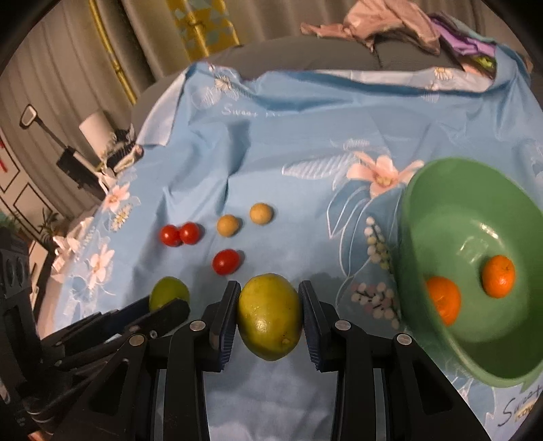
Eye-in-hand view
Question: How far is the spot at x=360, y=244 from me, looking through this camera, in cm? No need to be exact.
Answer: About 17 cm from the camera.

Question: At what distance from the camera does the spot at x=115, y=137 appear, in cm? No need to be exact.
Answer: I'd say 56 cm.

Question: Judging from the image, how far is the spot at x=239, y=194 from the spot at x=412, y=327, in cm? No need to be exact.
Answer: My estimate is 25 cm.

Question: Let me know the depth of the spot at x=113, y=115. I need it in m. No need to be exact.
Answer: Maybe 0.82 m.

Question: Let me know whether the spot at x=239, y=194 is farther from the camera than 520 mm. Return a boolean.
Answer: false

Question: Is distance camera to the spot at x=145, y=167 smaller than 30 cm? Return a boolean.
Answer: false

